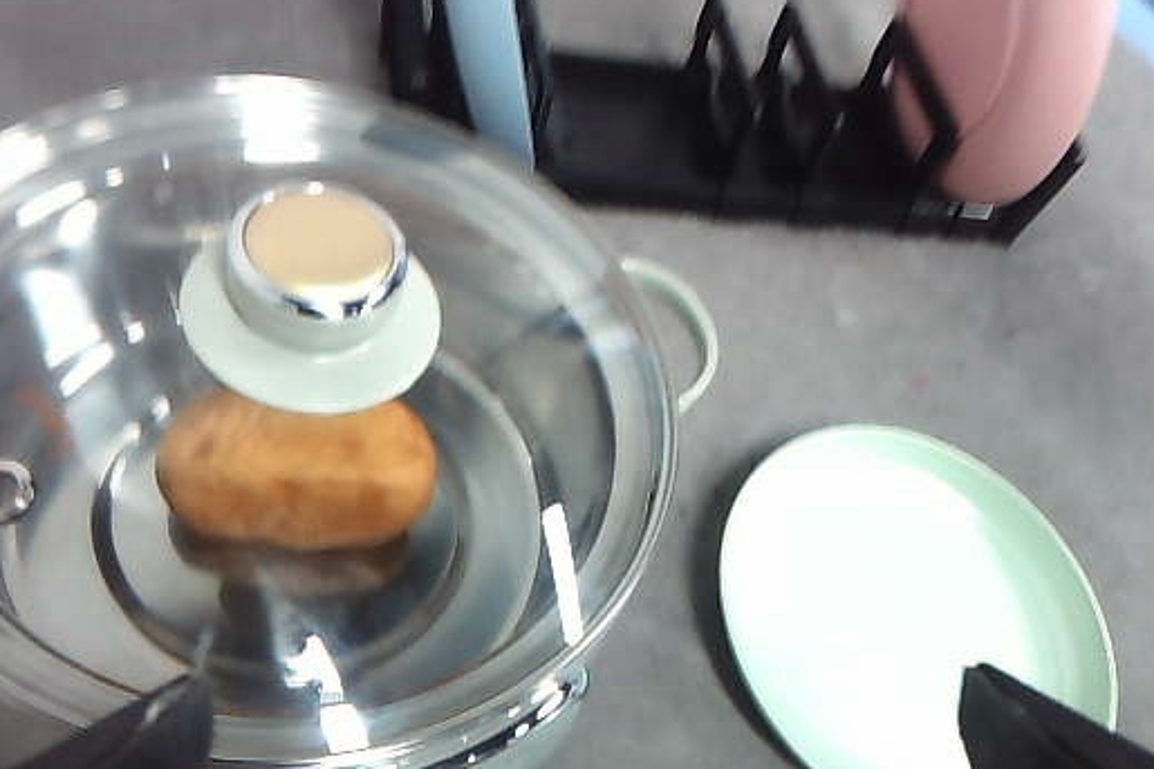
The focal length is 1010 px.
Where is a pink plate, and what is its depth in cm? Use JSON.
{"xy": [1007, 39], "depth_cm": 54.0}
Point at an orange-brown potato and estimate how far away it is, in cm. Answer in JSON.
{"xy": [294, 471], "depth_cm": 34.1}
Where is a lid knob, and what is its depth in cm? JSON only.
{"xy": [319, 261], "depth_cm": 26.9}
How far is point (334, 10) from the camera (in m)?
0.610
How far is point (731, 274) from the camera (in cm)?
59.1
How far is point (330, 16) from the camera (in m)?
0.605
